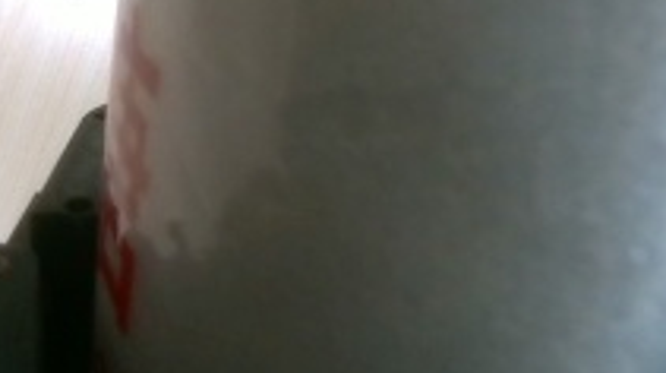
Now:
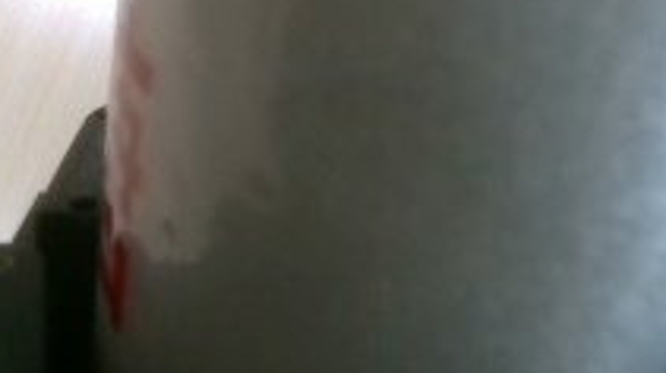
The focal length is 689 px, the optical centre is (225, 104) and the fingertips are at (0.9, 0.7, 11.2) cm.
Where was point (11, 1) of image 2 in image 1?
[14, 43]
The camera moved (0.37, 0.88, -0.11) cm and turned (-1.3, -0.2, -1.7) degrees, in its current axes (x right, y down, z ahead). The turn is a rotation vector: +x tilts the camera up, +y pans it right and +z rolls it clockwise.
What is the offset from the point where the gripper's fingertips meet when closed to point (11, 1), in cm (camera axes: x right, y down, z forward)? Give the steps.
Same point in image 1: (14, 43)
Lens distortion: small
Corrected for the turn = (14, 43) rotated by (1.3, 0.2, 1.7) degrees = (18, 21)
Shift in y = 21 - 1 = 20 px
Pixels from centre = 21 - 104 = -83 px
Depth = (focal length * move down - pixels from centre * move ahead) / shift = (689 * 0.88 - (-83) * (-0.11)) / 20 = (606.32 - 9.13) / 20 = 597.19 / 20 = 29.9 cm
Right of the camera = (x - centre x) * depth / focal length = (11 - 225) * 29.9 / 689 = -9.3 cm
Down from the camera = (y - centre y) * depth / focal length = (1 - 104) * 29.9 / 689 = -4.5 cm
Offset = (right, down, depth) - fingertips = (-9.3, -4.5, 29.9) - (0.9, 0.7, 11.2) = (-10.2, -5.2, 18.7) cm
Between the fingers? no
